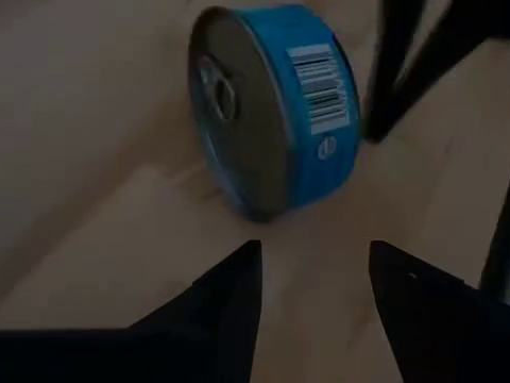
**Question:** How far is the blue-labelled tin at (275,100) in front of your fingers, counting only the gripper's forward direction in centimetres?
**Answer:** Approximately 1.7 cm

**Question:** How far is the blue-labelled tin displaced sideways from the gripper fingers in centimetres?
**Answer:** Left by 1.4 cm

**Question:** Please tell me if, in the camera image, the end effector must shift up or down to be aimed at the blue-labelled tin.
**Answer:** Up

